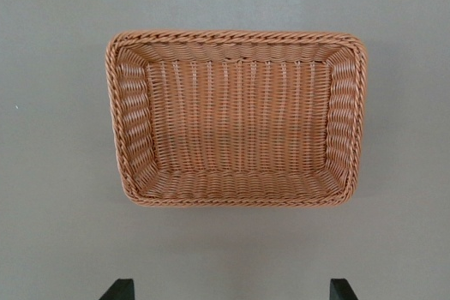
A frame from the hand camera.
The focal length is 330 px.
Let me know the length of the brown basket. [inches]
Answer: Roughly 13.4 inches
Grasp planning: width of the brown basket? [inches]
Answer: Roughly 9.4 inches
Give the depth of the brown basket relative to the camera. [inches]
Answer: Roughly 20.1 inches
